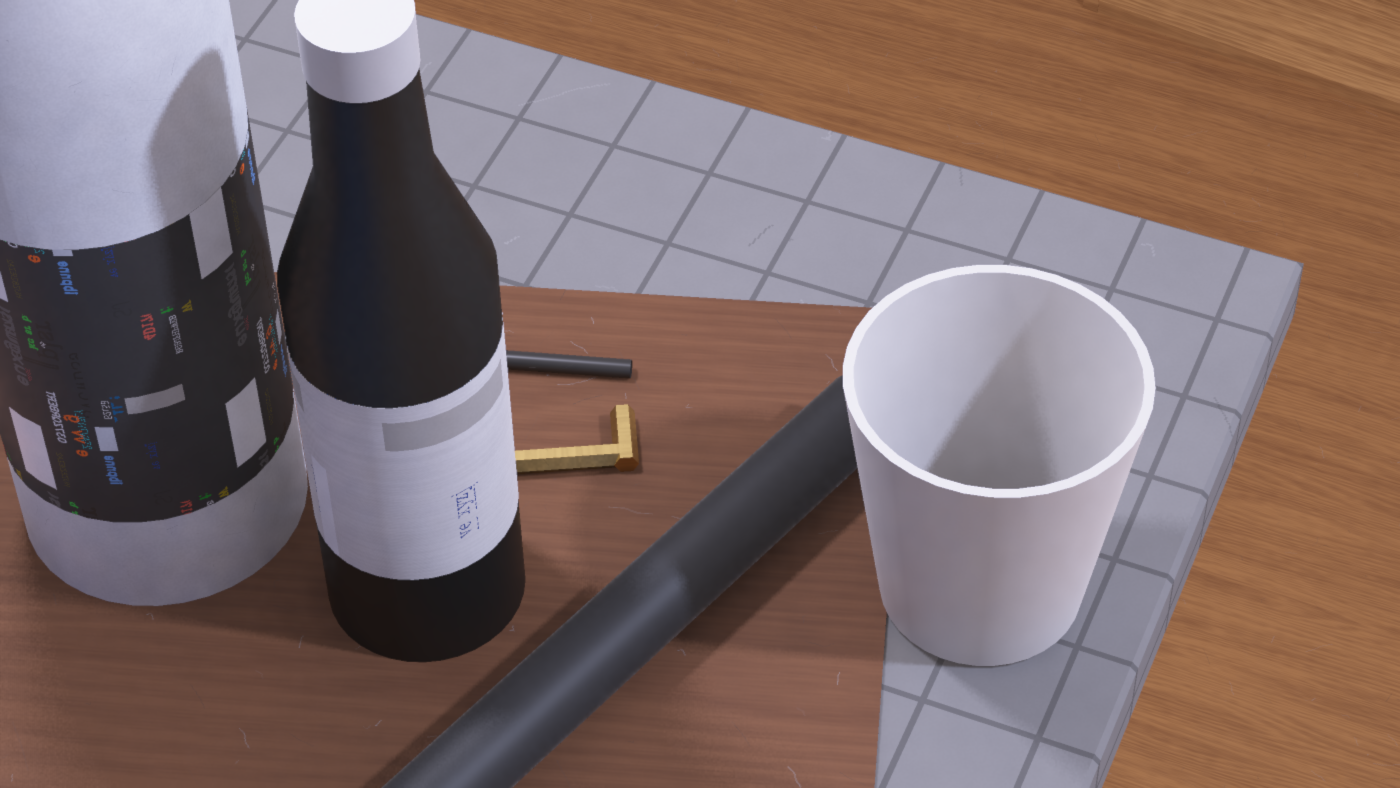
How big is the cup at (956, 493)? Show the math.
True span ≈ 11.6 cm
Opposite edges: (905, 635), (1039, 271)
Span in pixels = √((1039 − 905)² + (635 − 271)²) = 388 px
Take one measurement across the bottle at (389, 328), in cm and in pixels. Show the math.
True span ≈ 5.9 cm
Opposite edges: (286, 338), (502, 318)
Span in pixels = √((502 − 286)² + (338 − 318)²) = 217 px
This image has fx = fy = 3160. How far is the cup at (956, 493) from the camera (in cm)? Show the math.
Depth = focal length × true span / span in pixels = 3160 × 11.6 / 388 = 94.5 cm
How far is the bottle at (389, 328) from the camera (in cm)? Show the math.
Depth = focal length × true span / span in pixels = 3160 × 5.9 / 217 = 85.9 cm
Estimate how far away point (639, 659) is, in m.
0.92
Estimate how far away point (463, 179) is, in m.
1.08
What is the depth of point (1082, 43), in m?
2.38
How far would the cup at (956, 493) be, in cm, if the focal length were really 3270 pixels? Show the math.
Depth = focal length × true span / span in pixels = 3270 × 11.6 / 388 = 97.8 cm
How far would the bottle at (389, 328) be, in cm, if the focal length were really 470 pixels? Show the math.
Depth = focal length × true span / span in pixels = 470 × 5.9 / 217 = 12.8 cm
